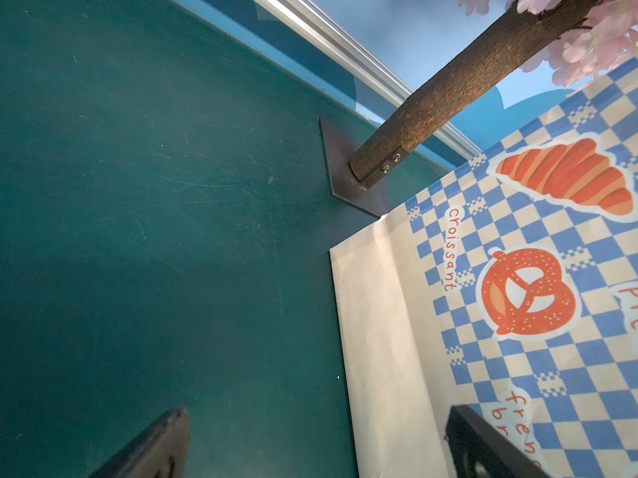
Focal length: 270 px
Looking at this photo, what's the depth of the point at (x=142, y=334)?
16.1 cm
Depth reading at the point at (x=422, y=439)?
17.0 cm
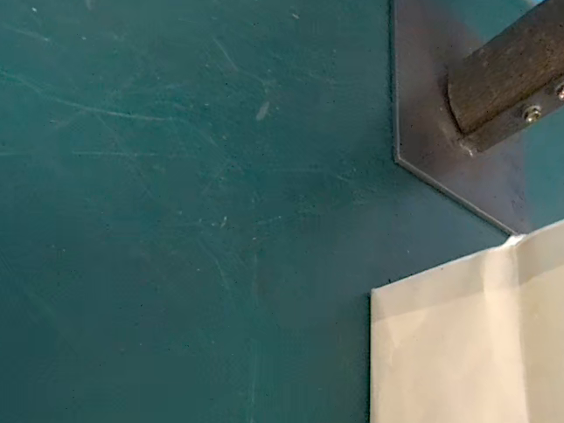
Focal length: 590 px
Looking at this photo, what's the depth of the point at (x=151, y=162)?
23.6 cm
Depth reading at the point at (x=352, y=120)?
32.6 cm
